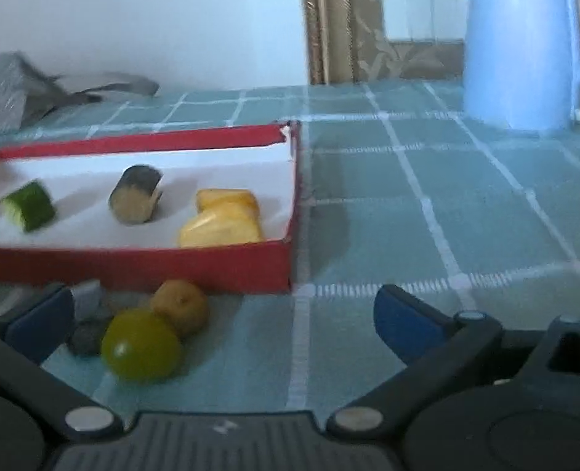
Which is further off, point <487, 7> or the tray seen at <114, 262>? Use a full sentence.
Of point <487, 7> and the tray seen at <114, 262>, the more remote from the camera is point <487, 7>.
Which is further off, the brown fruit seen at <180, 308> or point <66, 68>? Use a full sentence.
Of the brown fruit seen at <180, 308> and point <66, 68>, the more remote from the camera is point <66, 68>.
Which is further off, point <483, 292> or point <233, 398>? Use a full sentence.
Of point <483, 292> and point <233, 398>, the more remote from the camera is point <483, 292>.
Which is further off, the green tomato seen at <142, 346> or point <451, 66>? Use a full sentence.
Of the green tomato seen at <142, 346> and point <451, 66>, the more remote from the camera is point <451, 66>.
